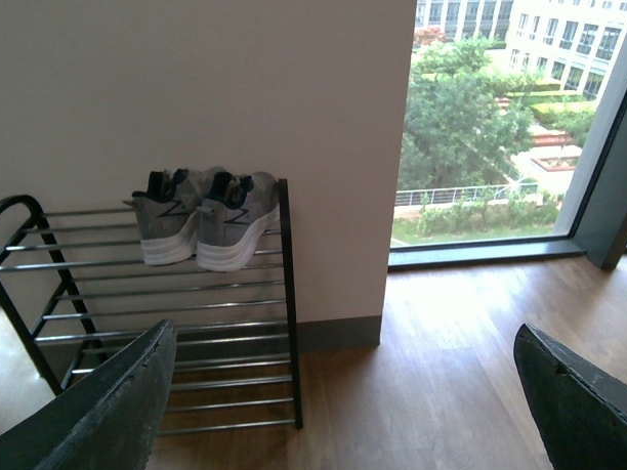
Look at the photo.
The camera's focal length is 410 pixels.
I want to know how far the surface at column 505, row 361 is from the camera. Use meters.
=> 1.05
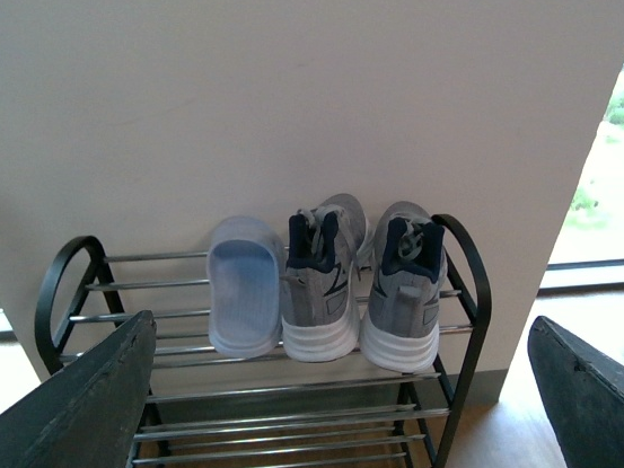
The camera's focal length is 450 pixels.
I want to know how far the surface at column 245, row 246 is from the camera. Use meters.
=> 0.57
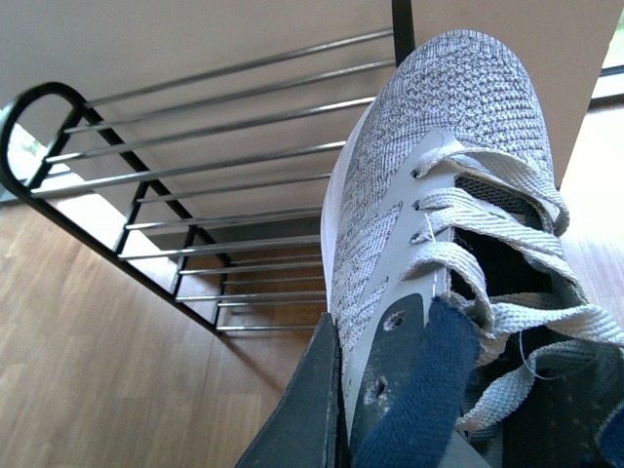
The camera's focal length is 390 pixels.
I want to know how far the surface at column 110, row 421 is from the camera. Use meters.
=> 0.84
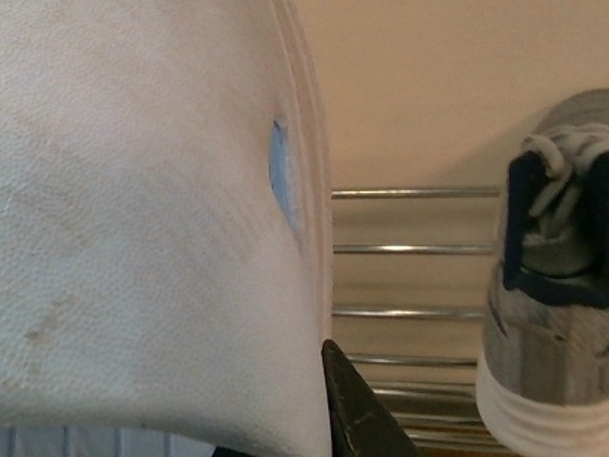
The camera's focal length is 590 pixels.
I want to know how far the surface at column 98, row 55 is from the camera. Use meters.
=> 0.07
